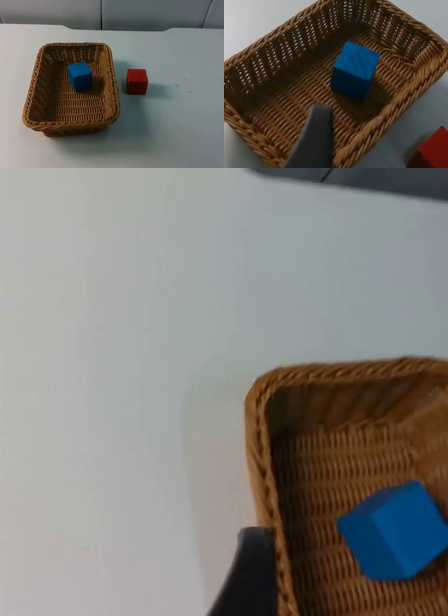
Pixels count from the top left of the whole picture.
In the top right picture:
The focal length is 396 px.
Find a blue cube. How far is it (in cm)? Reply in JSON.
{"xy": [355, 68], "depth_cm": 50.9}
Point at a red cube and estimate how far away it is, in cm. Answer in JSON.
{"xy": [441, 153], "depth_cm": 45.4}
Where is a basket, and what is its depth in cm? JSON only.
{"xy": [284, 33], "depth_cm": 54.4}
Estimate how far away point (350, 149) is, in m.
0.430
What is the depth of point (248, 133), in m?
0.431
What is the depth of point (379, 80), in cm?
56.5
